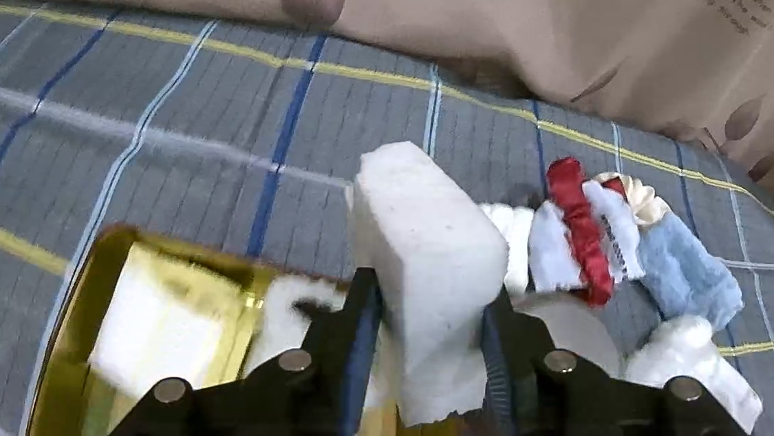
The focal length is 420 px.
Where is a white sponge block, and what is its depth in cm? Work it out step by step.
Position in the image: (427, 239)
Endpoints: (382, 291), (507, 254)
Apparent size = sqrt((507 - 382)^2 + (291 - 254)^2) = 130 px
Actual size ≈ 3.4 cm
Distance = focal length * actual size / apparent size = 420 * 3.4 / 130 = 11.0 cm
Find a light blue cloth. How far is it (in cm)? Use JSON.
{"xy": [683, 279], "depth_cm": 28.6}
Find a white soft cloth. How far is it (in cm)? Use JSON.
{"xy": [680, 348], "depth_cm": 23.3}
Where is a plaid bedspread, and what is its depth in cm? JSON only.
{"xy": [141, 118], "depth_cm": 24.7}
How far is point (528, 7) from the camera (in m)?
0.335
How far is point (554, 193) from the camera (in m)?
0.288
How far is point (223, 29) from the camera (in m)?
0.325
